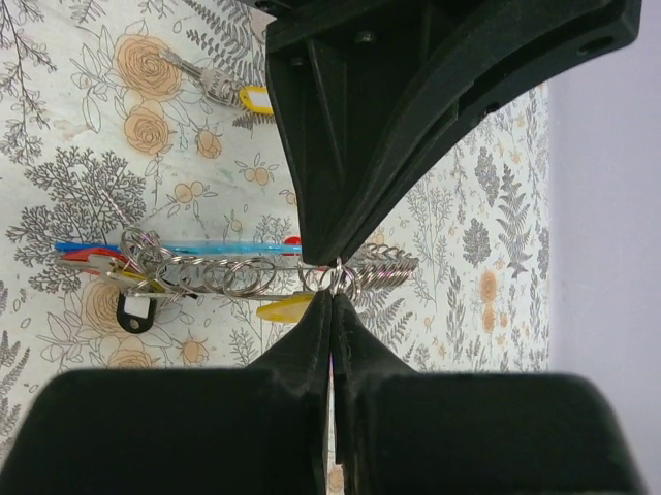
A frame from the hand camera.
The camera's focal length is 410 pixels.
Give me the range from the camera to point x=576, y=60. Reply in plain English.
Its depth is about 11.0 centimetres.

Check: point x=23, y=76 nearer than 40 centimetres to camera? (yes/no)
yes

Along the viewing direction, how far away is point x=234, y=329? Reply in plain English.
28.0 centimetres or so.

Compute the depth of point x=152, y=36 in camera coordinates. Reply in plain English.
Roughly 25.0 centimetres.

